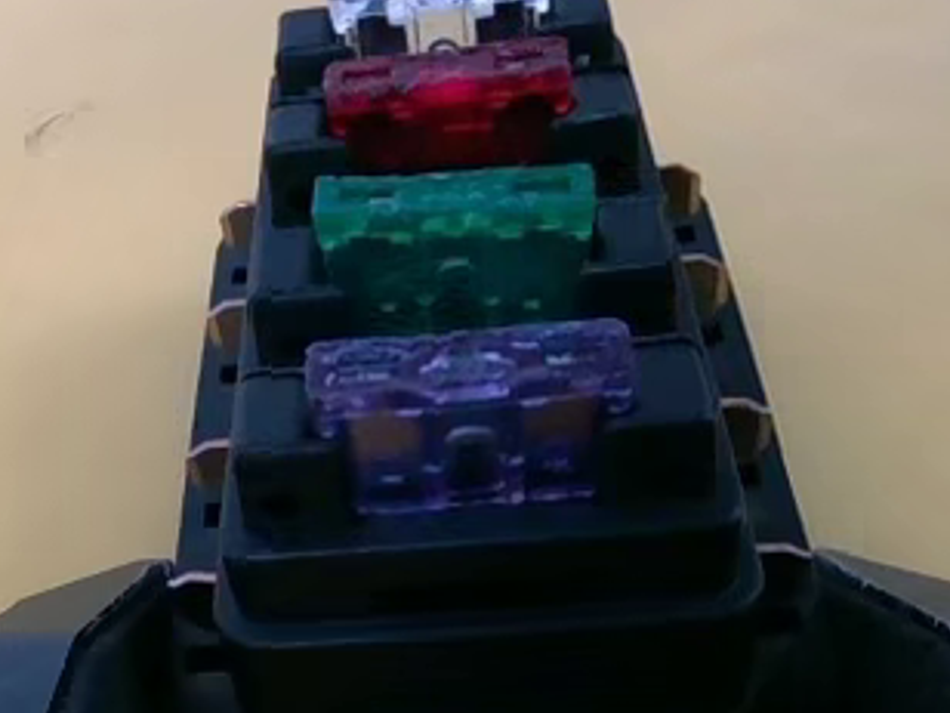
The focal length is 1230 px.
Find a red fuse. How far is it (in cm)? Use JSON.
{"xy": [442, 109], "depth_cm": 11.7}
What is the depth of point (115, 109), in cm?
17.7
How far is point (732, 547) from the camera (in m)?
0.083
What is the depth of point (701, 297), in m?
0.125
